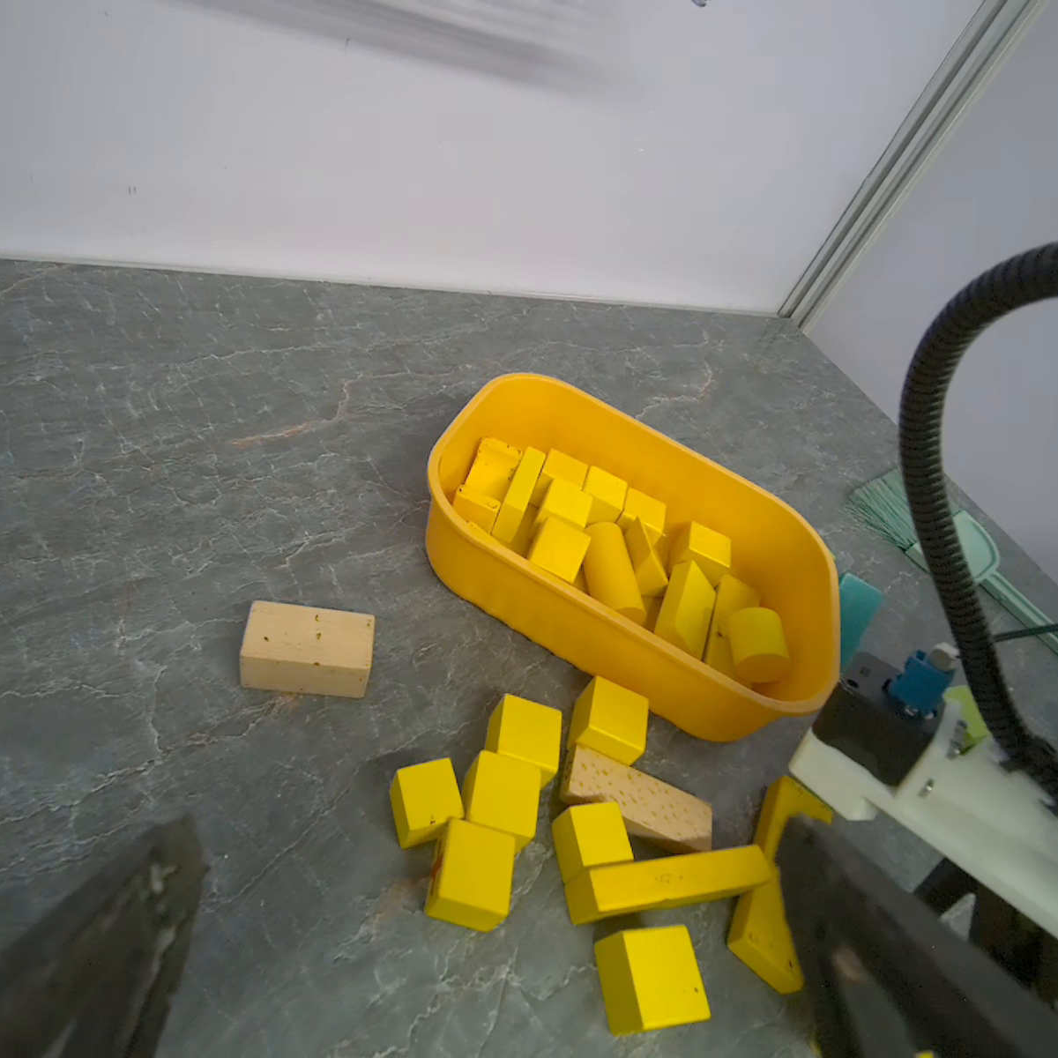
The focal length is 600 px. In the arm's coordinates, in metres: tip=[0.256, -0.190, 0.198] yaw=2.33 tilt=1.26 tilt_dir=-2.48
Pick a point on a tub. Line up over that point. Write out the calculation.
Tub: at (580, 633)
Where the gripper would land: (333, 1023)
Gap right in the picture ≈ 0.100 m
Gap up in the picture ≈ 0.150 m
Picture right, in the arm's axes = (cos(yaw), sin(yaw)) = (cos(2.33), sin(2.33)) = (-0.688, 0.725)
Picture up, in the arm's axes = (-sin(yaw), cos(yaw)) = (-0.725, -0.688)
Move = gap right × picture right + gap up × picture up = 0.100 × (-0.688, 0.725) + 0.150 × (-0.725, -0.688) = (-0.178, -0.031) m
Goal = tip + move = (0.256, -0.190) + (-0.178, -0.031) = (0.078, -0.221) m
Distance to move = √((-0.178)² + (-0.031)²) = 0.181 m
Already lined up (within 0.02 m)? 0.181 ≥ 0.02, so no
